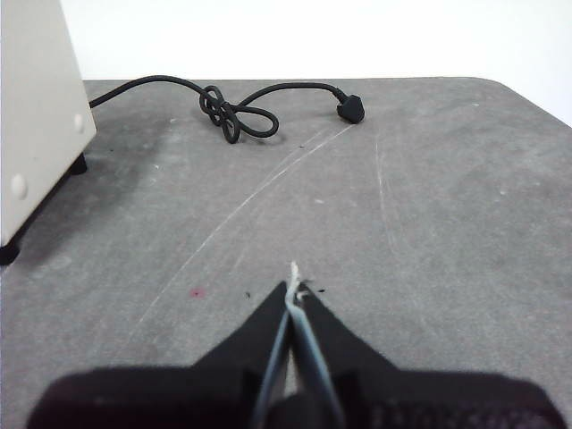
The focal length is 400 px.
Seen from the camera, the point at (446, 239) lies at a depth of 338 millimeters.
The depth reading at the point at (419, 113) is 579 millimeters.
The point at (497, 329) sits 261 millimeters from the camera.
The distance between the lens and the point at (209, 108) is 533 millimeters.
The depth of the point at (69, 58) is 374 millimeters.
